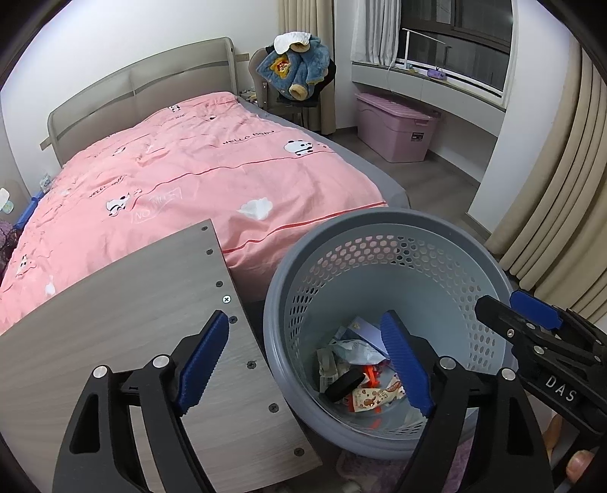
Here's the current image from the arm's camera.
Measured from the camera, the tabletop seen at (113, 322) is 19.6 centimetres away.
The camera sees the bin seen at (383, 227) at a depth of 27.4 centimetres.
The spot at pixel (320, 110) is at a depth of 174.3 centimetres.
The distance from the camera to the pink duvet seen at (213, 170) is 48.9 centimetres.
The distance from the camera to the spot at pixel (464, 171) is 153.3 centimetres.
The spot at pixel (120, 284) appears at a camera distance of 23.0 centimetres.
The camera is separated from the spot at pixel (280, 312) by 19.3 centimetres.
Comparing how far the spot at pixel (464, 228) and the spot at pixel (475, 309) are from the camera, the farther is the spot at pixel (464, 228).
